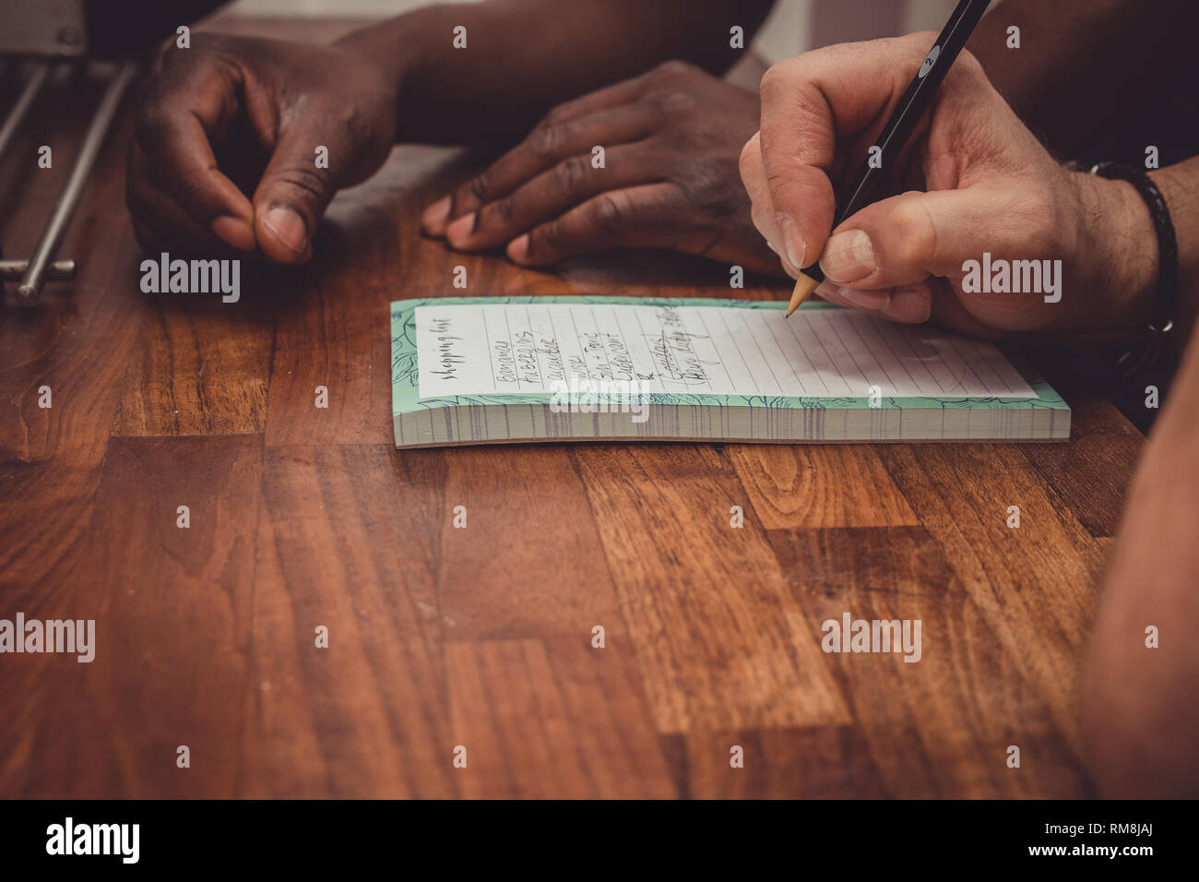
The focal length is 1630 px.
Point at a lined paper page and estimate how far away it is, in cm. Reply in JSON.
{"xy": [698, 351], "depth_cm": 50.8}
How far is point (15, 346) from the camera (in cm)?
52.7
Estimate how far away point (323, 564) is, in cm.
42.6
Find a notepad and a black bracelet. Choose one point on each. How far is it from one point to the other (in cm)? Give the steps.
Notepad: at (698, 374), depth ~ 49.3 cm
Black bracelet: at (1163, 266), depth ~ 50.8 cm
Difference in the image plane ~ 15.0 cm
Depth difference = 50.8 - 49.3 = 1.5 cm
Total distance = sqrt(difference in the image plane**2 + depth difference**2) = sqrt(15.0**2 + 1.5**2) = 15.1 cm
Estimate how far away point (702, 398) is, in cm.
47.8
